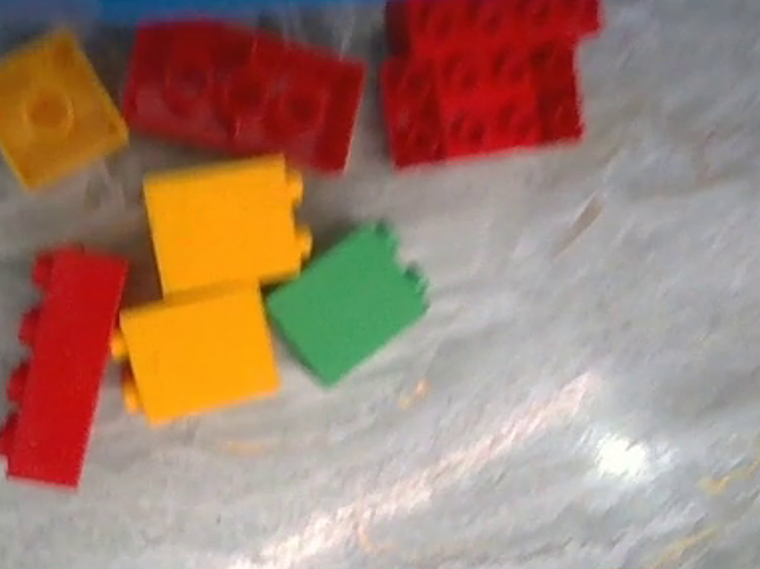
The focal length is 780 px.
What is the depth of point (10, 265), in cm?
22.9
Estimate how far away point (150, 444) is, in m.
0.246
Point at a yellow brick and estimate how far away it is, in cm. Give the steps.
Position in the image: (40, 102)
Edge pixels: (13, 52), (79, 168)
Size in the image = √((79 - 13)² + (168 - 52)²) = 133 px
Real size ≈ 3.4 cm
Depth = focal length · real size / size in the image = 780 · 3.4 / 133 = 19.9 cm
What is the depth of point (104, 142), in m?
0.212
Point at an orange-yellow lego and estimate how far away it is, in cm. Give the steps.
Position in the image: (195, 351)
Edge pixels: (126, 370), (269, 335)
Size in the image = √((269 - 126)² + (370 - 335)²) = 147 px
Real size ≈ 4.0 cm
Depth = focal length · real size / size in the image = 780 · 4.0 / 147 = 21.2 cm
